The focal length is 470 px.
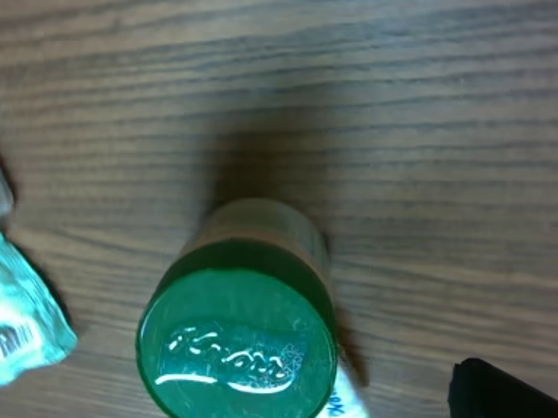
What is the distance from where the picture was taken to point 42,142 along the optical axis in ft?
0.726

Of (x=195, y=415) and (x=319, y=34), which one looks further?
(x=319, y=34)

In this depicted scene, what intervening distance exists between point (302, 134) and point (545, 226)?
0.373ft

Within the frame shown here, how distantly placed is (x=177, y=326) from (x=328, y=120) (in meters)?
0.118

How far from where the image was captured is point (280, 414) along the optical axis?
137mm

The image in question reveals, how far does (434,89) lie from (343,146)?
44 mm

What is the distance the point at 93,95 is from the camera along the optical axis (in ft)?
0.702

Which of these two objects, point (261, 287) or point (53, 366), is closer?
point (261, 287)

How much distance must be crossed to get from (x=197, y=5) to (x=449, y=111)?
0.117 meters

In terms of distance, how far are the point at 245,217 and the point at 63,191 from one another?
104 mm

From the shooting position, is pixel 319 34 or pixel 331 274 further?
pixel 331 274

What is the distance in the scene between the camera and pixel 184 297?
0.444ft

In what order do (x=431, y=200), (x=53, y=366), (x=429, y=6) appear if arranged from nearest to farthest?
(x=429, y=6) → (x=431, y=200) → (x=53, y=366)

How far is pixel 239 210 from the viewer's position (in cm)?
20.2

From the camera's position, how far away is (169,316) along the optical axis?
136 millimetres

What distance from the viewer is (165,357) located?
5.37 inches

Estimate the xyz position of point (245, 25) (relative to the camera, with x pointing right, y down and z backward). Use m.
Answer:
(-0.015, -0.079, -0.203)

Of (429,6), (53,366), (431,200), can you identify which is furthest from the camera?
(53,366)

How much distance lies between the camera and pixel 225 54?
207 mm

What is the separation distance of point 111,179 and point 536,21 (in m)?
0.195

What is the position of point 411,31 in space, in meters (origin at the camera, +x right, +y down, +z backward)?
(0.054, -0.073, -0.201)

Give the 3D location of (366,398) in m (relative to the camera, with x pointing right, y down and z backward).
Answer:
(0.044, 0.097, -0.249)

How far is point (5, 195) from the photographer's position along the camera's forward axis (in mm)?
220
